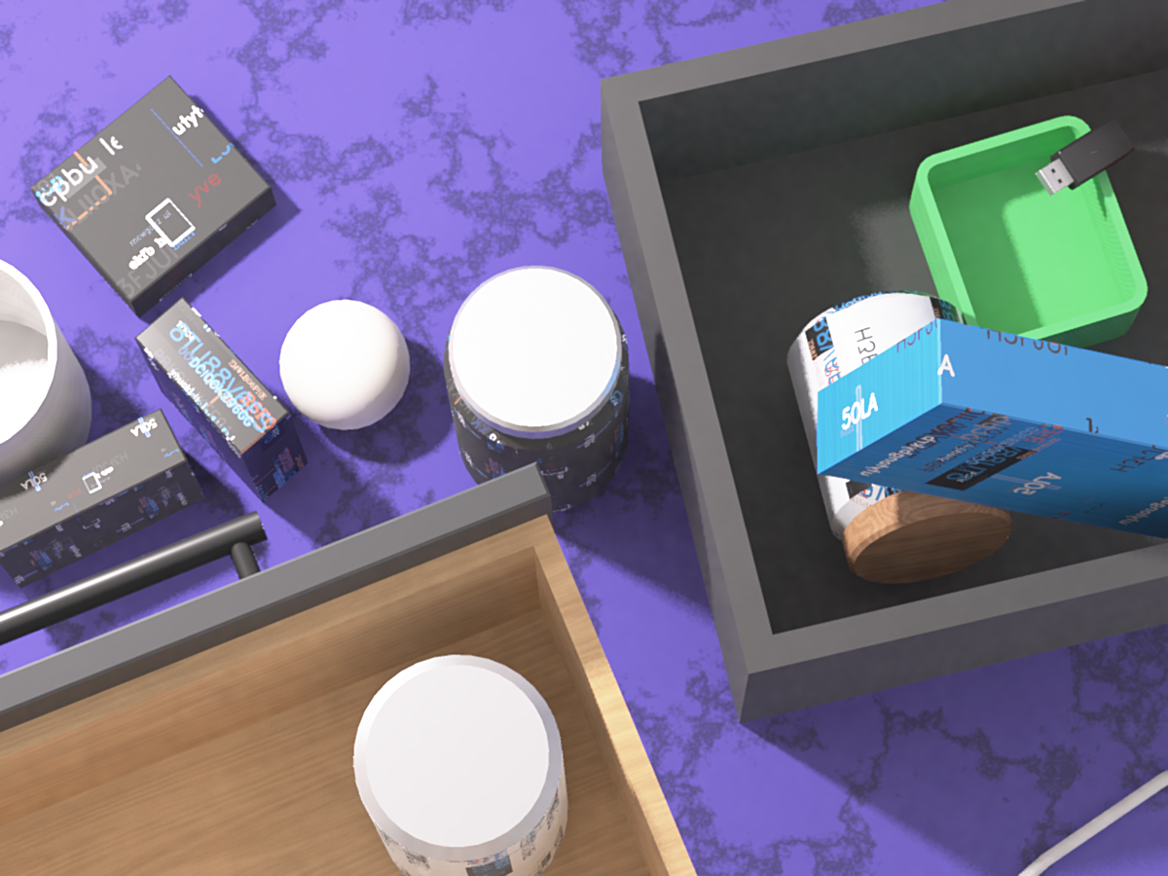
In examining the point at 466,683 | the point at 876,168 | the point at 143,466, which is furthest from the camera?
the point at 876,168

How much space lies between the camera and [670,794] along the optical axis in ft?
4.98

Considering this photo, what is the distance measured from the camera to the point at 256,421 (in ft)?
4.82

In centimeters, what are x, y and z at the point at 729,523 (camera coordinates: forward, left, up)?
(142.5, -5.9, -3.5)

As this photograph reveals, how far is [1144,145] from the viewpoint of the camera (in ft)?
5.20

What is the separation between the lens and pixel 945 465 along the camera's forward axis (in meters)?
1.41

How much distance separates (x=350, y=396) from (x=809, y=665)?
0.24 m

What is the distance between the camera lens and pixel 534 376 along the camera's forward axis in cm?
141.9

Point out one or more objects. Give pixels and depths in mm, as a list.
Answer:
- plug (1085, 158): 1527 mm
- jar (539, 382): 1418 mm

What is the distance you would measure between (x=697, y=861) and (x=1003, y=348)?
0.934 ft

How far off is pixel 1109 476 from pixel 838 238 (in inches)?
8.33

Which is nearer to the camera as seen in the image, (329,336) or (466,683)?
(466,683)

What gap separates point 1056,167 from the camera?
1523 millimetres

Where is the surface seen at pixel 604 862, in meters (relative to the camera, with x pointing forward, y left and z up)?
(1.221, -0.007, -0.148)

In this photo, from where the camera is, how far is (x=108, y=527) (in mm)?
1521

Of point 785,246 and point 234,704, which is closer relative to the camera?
point 234,704

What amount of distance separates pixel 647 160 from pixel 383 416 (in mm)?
172

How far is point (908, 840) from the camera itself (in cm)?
151.2
